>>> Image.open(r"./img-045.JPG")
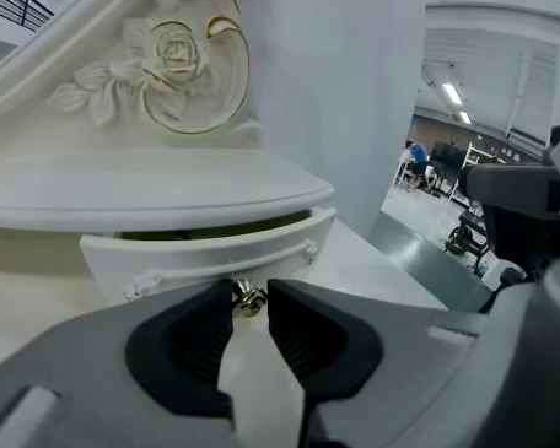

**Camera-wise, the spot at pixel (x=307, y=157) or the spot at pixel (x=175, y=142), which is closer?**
spot at pixel (x=175, y=142)

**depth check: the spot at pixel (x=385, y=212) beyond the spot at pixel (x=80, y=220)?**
Yes.

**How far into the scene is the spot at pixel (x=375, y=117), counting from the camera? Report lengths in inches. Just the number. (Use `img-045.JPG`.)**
15.4

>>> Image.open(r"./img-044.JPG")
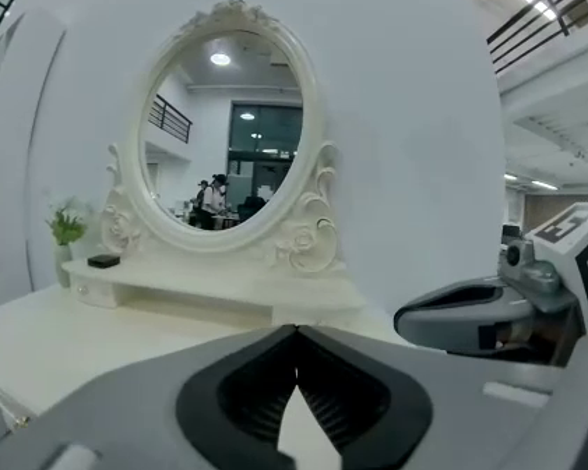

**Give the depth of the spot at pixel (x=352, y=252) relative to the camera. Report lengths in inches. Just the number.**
21.9

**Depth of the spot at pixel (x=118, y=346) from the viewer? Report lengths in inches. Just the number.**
12.2

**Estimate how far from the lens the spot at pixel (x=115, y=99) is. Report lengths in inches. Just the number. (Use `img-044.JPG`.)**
18.1

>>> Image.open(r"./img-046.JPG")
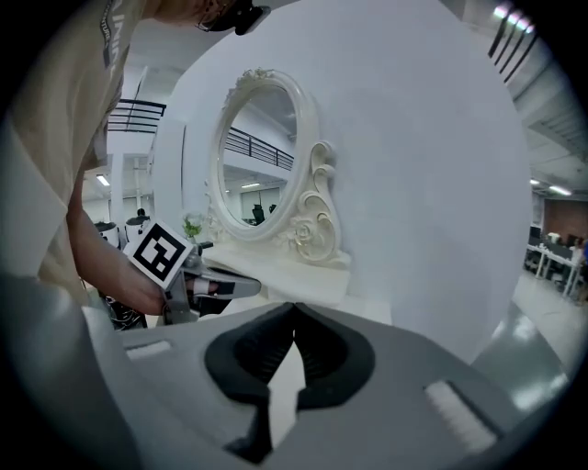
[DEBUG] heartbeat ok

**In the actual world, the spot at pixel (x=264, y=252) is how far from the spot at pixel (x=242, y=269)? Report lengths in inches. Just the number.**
4.7

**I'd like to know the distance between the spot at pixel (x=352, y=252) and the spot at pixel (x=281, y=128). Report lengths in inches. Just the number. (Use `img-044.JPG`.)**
15.3

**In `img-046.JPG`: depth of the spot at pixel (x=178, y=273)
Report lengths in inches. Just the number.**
5.4

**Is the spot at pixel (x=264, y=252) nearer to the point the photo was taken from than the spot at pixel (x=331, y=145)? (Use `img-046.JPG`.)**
No.

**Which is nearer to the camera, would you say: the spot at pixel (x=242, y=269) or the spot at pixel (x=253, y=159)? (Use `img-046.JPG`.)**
spot at pixel (x=242, y=269)

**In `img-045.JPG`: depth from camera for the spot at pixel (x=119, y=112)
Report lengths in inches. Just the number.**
4.8

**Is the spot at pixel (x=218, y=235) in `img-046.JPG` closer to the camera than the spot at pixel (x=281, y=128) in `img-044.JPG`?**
No.

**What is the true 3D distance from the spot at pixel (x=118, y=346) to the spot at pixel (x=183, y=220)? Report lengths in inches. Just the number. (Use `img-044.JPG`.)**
13.5

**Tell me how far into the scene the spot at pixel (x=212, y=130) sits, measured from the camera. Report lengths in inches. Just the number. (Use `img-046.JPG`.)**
21.4

